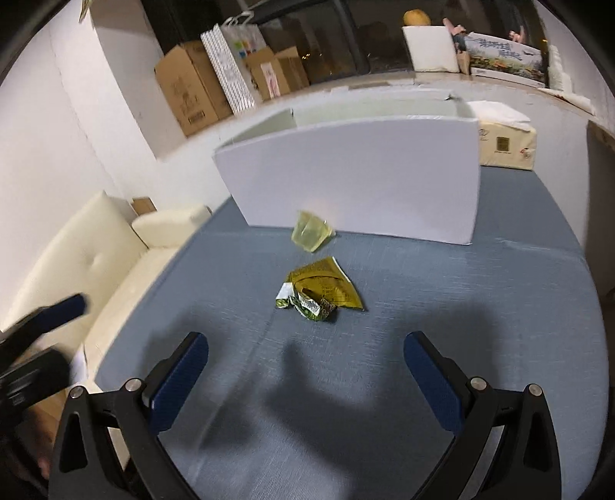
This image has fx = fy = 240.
Measured from the camera, the spot at pixel <156, 249> is 105.3 centimeters away.
The camera's distance to the spot at pixel <140, 206> is greater than its distance to the green-and-gold snack wrapper at pixel <321, 294> by 87.8 centimeters.
Looking through the camera, the cardboard boxes at pixel <192, 92> is about 65.3 centimeters away.
Of the white box at pixel <358, 173> and the spot at pixel <223, 80>, nearest the camera position is the white box at pixel <358, 173>.
The spot at pixel <133, 237> lies at roughly 104.4 centimeters from the camera.
The spot at pixel <393, 373> sits 14.0 centimeters from the camera.
